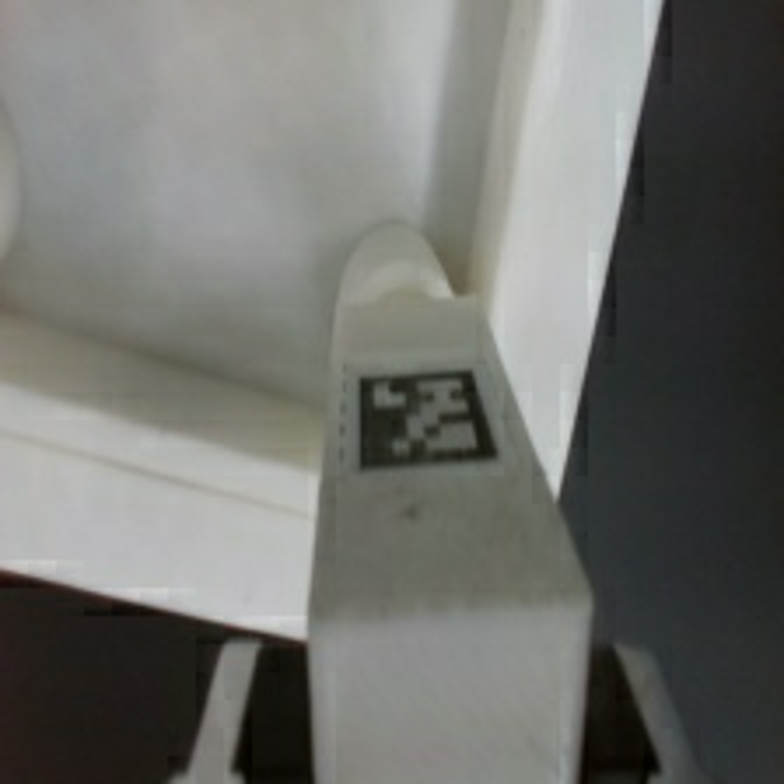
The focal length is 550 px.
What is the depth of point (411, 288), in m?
0.125
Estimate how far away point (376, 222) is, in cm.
14.9
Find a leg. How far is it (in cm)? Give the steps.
Location: (428, 491)
Edge pixels: (320, 505), (554, 505)
Apparent size = 554 − 320 = 234 px
Real size ≈ 3.0 cm
Depth = focal length × real size ÷ apparent size = 550 × 3.0 ÷ 234 = 7.1 cm
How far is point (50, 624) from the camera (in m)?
0.169
